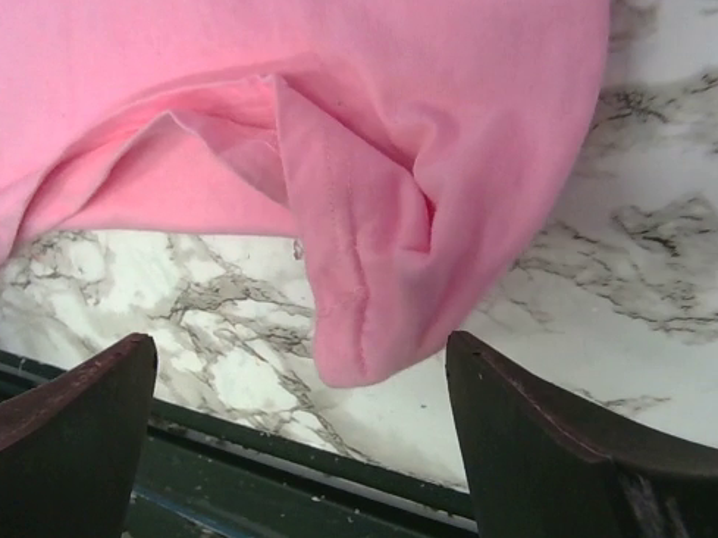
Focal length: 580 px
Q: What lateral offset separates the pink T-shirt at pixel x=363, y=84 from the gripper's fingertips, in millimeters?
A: right: 20mm
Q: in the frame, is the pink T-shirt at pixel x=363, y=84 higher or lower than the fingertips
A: higher
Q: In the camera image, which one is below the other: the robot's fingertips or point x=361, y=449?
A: point x=361, y=449
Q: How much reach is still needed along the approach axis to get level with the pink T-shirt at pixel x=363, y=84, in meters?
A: 0.089m
